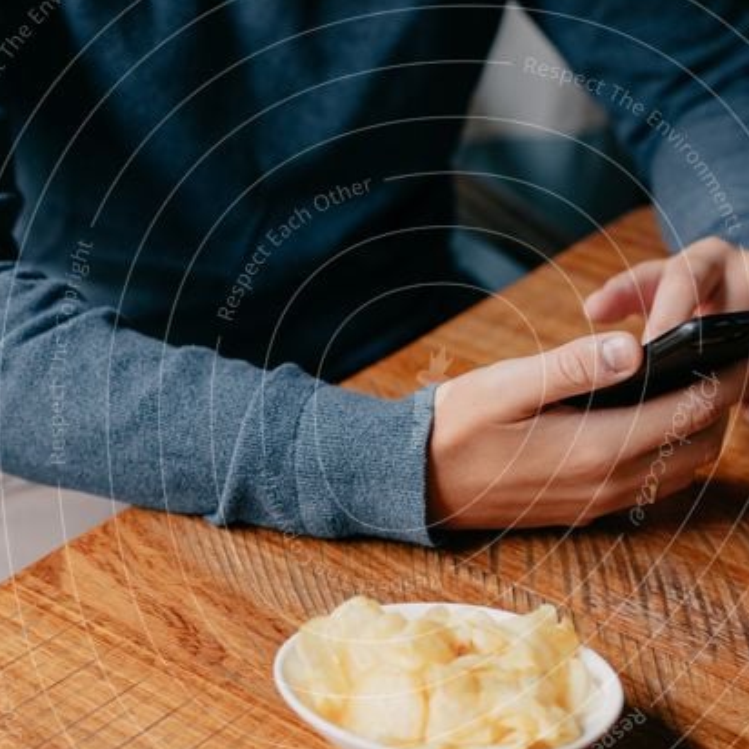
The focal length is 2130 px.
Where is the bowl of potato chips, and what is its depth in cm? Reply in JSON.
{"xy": [448, 691], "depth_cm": 89.3}
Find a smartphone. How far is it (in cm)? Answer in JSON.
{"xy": [699, 353], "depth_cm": 106.6}
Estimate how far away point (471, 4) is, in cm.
144.2
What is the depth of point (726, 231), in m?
1.317
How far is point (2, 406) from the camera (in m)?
1.108
